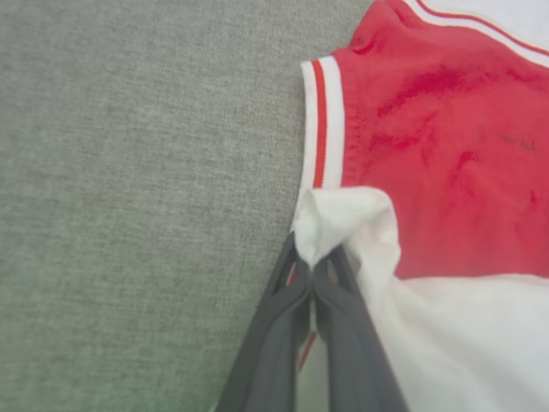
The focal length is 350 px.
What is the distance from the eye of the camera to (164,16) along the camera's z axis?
15.9 cm

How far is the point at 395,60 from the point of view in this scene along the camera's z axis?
0.145 m

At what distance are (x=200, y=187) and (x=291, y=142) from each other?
0.039 metres

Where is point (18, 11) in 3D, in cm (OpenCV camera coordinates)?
(-10.0, -7.6, 15.0)

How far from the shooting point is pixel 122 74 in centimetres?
14.1

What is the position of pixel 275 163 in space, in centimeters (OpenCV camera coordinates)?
(0.1, -1.6, 13.2)

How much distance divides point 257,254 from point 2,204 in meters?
0.077

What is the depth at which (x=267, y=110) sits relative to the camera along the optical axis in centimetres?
14.3

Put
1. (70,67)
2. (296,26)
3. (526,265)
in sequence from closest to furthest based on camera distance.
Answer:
1. (526,265)
2. (70,67)
3. (296,26)

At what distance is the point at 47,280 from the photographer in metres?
0.106

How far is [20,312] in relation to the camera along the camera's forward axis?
10.2cm

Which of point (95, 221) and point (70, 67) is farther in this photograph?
point (70, 67)

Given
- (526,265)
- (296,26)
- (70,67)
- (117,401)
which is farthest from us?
(296,26)

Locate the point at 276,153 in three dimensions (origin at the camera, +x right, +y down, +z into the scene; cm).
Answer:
(0.1, -2.0, 13.4)

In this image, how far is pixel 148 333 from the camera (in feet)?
0.340

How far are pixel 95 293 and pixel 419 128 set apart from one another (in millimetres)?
127

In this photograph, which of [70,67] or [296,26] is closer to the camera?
[70,67]

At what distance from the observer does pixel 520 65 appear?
0.158 metres

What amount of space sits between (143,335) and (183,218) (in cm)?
3.7

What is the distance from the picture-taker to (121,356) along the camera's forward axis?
0.330ft

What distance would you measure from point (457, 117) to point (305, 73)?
0.223ft

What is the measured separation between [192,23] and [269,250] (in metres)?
0.109

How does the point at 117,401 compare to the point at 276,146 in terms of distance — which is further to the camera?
the point at 276,146
